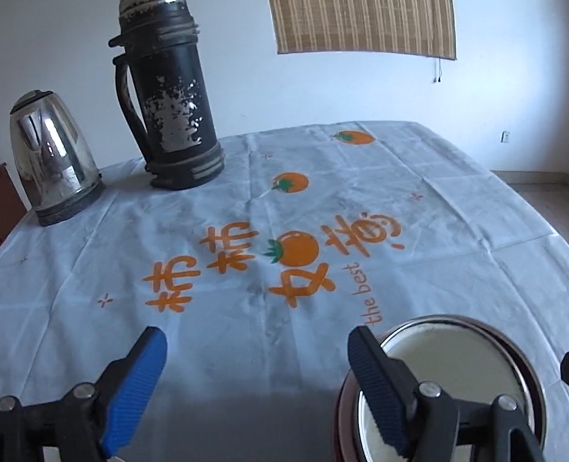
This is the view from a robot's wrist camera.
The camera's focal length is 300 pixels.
- Can you tell if the point at (335, 170) is closer to the camera than the point at (406, 141)? True or false?
- true
- Find the depth of the point at (281, 375). Roughly is fine. Answer in a sentence.
- The camera is separated from the point at (281, 375) by 19 centimetres.
- For this image, determine the depth of the point at (154, 85). Roughly is fine. Answer in a sentence.
- Seen from the camera, the point at (154, 85) lies at a depth of 35 centimetres.
- From the point at (157, 76), how far is the point at (474, 242)? Roughly is fine. Answer in a sentence.
- Measured in 3D, the distance from the point at (157, 76) to the point at (474, 242) is 46 centimetres.
- delta depth the point at (157, 76) vs the point at (474, 242)? Roughly is fine. Answer in a sentence.
- The point at (157, 76) is more remote from the camera than the point at (474, 242) by 5 centimetres.
- How far off is the point at (476, 421) from whoever took this picture? Roughly is fine. Answer in a sentence.
- The distance from the camera to the point at (476, 421) is 6 centimetres.
- Give an estimate of the distance between the point at (335, 170) and the point at (406, 141). Roughly is fine. Answer in a sentence.
- The distance of the point at (335, 170) from the point at (406, 141) is about 22 centimetres.
